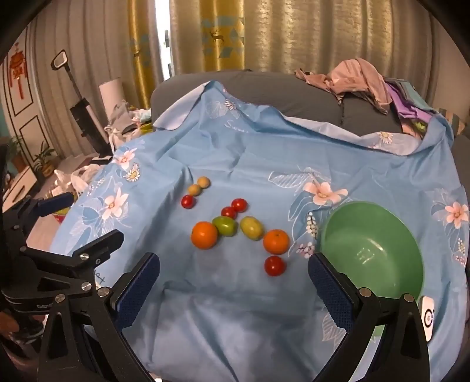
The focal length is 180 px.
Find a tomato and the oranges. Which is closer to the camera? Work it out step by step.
Tomato: at (275, 265), depth ≈ 24.8 cm
Oranges: at (204, 235), depth ≈ 27.6 cm
Depths: 24.8 < 27.6
Answer: tomato
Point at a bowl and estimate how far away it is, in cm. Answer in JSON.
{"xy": [373, 253], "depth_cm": 25.8}
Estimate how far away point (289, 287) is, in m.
0.235
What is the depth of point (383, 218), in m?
0.256
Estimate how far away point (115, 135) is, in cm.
63.1
